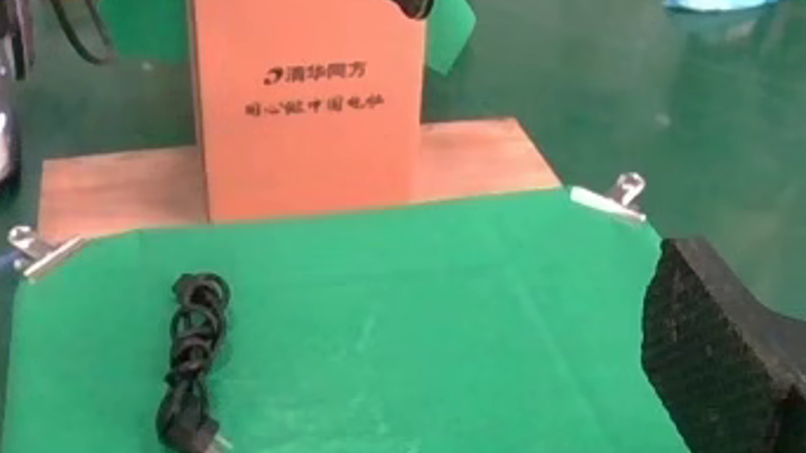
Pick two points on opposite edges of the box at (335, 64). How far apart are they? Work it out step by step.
Physical size ≈ 27.8 cm
Edge pixels: (196, 73), (421, 60)
Size in pixels = √((421 - 196)² + (73 - 60)²) = 225 px
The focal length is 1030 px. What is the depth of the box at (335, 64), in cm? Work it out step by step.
Depth = focal length · physical size / size in pixels = 1030 · 27.8 / 225 = 127.3 cm
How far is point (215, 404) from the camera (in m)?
0.801
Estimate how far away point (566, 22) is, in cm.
217.0
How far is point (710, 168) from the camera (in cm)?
168.0
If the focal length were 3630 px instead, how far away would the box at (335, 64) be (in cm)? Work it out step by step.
Depth = focal length · physical size / size in pixels = 3630 · 27.8 / 225 = 448.5 cm
